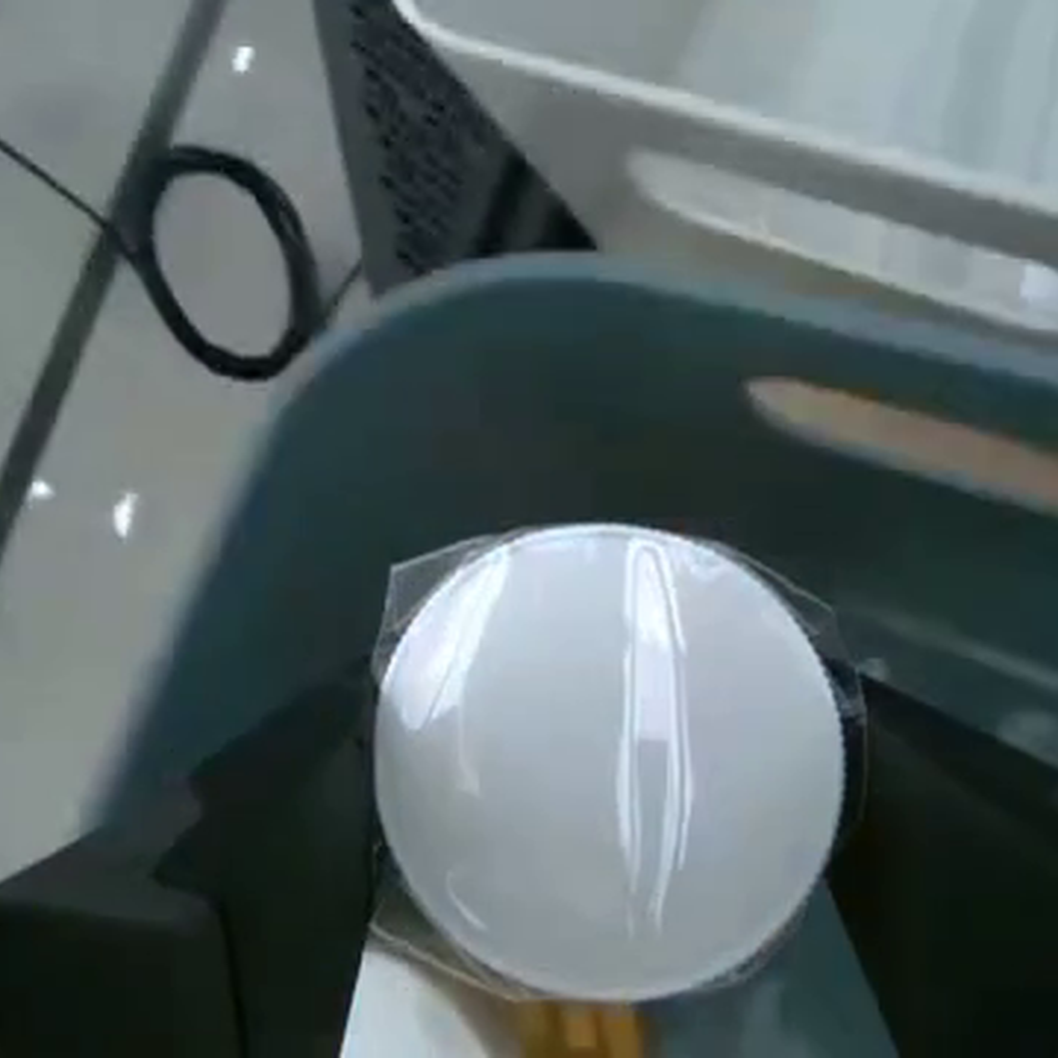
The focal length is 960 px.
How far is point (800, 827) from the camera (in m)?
0.084
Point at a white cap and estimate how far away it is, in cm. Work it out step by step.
Location: (609, 718)
Edges: (611, 527), (611, 1000)
Size in the image = 1000 - 527 = 473 px
Actual size ≈ 4.3 cm
Distance = focal length × actual size / size in the image = 960 × 4.3 / 473 = 8.7 cm
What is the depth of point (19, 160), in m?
1.539
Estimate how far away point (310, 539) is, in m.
0.113
